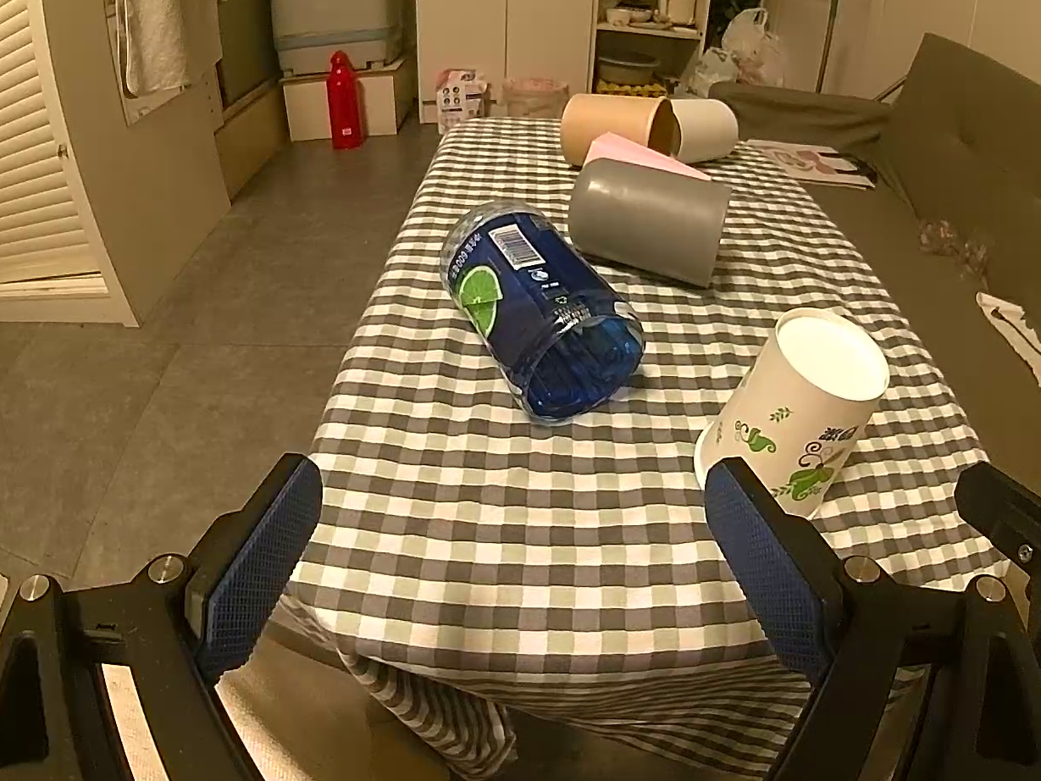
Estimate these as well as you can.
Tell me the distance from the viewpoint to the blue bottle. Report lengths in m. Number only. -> 0.213
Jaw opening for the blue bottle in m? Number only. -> 0.060
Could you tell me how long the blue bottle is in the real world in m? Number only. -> 0.120
